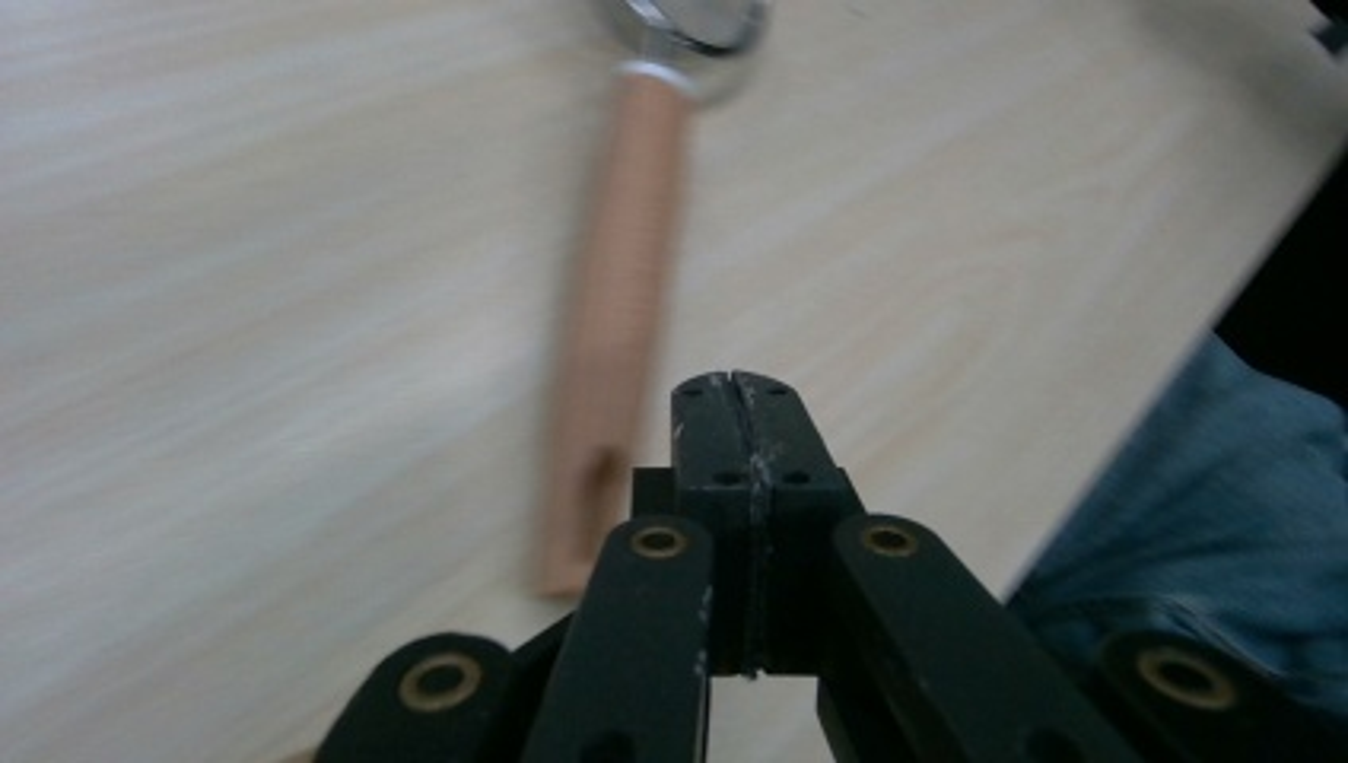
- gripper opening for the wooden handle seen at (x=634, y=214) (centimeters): 2.0
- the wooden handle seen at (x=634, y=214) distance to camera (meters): 0.167
